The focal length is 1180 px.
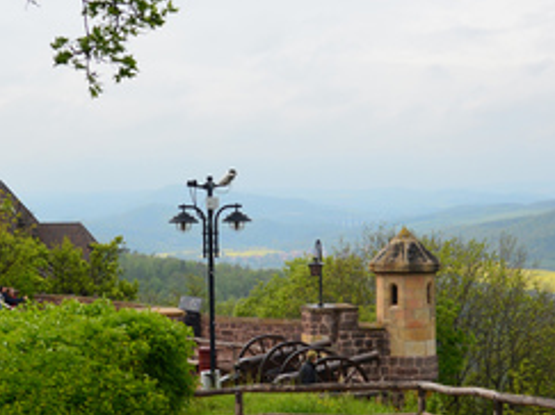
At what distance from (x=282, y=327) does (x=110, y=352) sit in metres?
17.2

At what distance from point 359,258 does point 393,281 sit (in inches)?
1494

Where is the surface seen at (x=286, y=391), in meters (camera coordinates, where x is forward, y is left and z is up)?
(15.80, -0.12, -2.45)

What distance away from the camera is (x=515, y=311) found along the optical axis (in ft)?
185

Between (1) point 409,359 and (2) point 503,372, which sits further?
(2) point 503,372

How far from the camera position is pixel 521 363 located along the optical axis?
5202cm

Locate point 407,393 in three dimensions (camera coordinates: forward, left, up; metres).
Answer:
(19.27, -2.11, -3.02)

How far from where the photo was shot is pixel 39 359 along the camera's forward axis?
9024 millimetres

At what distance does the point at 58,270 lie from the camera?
5034 centimetres

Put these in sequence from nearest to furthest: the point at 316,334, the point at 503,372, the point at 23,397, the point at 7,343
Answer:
the point at 23,397, the point at 7,343, the point at 316,334, the point at 503,372

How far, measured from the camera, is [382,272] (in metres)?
25.2

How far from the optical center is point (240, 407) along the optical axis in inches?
572

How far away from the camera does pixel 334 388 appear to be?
16.1 m

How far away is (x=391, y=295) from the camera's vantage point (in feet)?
83.0

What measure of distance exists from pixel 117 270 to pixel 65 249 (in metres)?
4.74

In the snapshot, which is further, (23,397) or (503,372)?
(503,372)

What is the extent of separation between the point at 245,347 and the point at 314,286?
3625 centimetres

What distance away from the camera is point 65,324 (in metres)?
10.7

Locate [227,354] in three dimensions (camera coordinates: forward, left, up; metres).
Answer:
(25.93, 1.11, -3.23)

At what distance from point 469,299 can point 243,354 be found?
33.0 metres

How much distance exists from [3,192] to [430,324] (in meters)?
42.7

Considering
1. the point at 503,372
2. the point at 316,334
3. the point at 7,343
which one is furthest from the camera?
the point at 503,372
